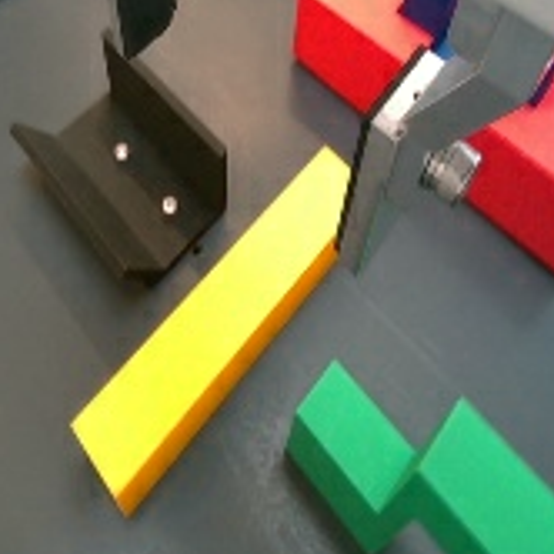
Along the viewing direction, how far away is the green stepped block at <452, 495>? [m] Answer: 0.198 meters
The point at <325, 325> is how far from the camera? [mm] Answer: 331 millimeters
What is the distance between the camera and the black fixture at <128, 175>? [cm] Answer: 35.1 centimeters
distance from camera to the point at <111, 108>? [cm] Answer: 37.2 centimeters
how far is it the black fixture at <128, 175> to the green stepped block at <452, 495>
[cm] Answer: 25.1 centimeters
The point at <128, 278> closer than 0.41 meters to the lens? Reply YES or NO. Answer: YES
